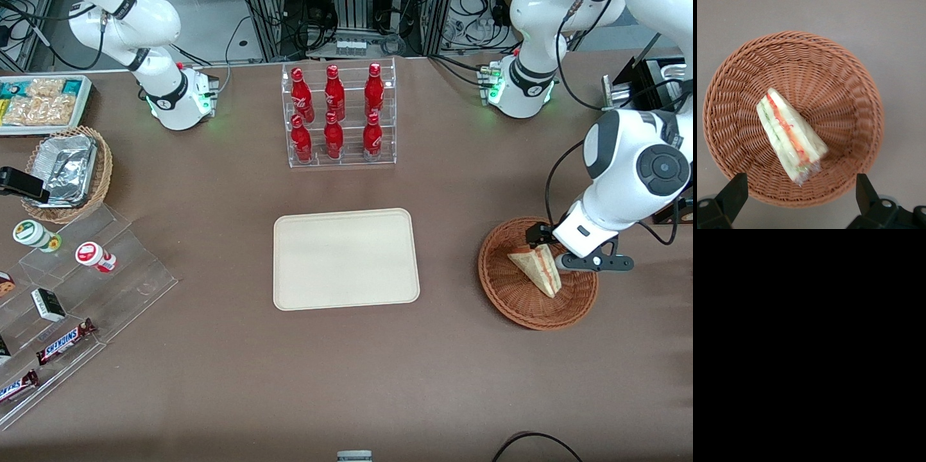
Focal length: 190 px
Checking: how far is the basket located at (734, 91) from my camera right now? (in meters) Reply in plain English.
Somewhere near 0.326 m.
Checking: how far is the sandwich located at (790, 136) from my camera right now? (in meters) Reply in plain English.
Somewhere near 0.256 m.
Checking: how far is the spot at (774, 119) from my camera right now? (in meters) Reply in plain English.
Somewhere near 0.281 m.
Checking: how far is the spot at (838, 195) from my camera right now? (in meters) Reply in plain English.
Somewhere near 0.318 m.
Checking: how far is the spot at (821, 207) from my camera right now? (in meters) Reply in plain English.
Somewhere near 0.387 m.
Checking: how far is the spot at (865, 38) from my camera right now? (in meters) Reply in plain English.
Somewhere near 0.323 m.
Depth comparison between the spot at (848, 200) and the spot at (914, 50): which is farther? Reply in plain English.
My answer is the spot at (848, 200).
